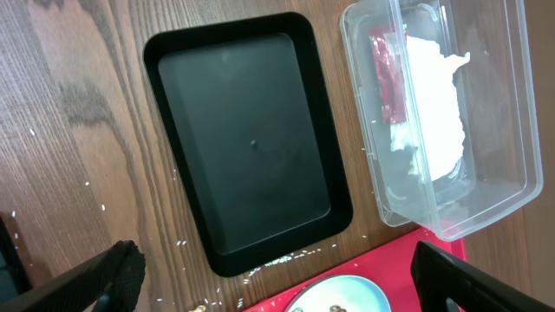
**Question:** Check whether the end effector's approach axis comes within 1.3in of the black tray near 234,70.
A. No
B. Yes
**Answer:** A

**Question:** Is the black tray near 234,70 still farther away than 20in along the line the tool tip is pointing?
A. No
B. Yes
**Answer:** A

